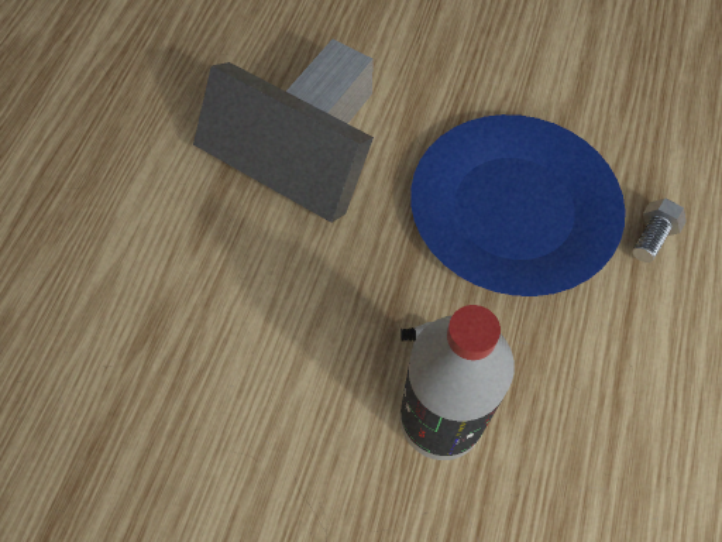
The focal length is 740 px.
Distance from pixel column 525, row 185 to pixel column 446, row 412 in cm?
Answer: 29.9 centimetres
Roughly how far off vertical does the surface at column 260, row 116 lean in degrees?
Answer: 35 deg
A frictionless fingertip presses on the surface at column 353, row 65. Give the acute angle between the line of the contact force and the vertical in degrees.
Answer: 0 deg
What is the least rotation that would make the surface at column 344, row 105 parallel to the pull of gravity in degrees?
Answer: 1 deg
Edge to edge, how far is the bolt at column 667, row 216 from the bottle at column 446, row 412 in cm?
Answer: 19.5 centimetres
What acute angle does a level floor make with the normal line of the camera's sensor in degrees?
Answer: 63 deg
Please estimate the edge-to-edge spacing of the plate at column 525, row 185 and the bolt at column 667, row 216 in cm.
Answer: 1.2 centimetres
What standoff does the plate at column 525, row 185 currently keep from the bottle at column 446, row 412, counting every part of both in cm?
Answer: 8.2 centimetres
